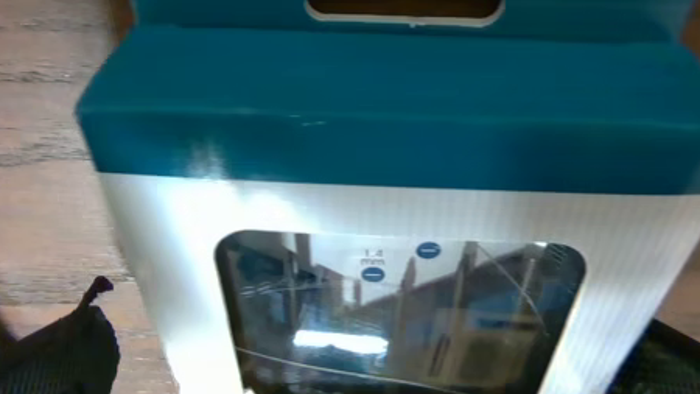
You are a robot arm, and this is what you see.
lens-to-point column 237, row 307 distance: 77 millimetres
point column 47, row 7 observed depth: 70 millimetres
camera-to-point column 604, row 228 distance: 62 millimetres
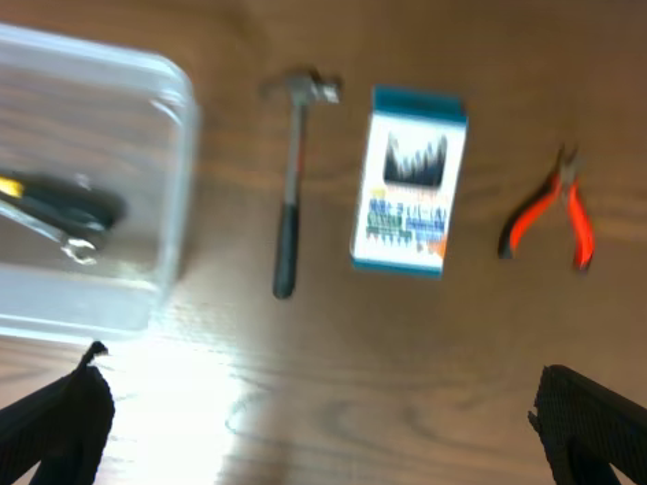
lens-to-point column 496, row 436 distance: 425 millimetres
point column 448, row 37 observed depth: 362 millimetres
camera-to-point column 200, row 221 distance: 372 millimetres
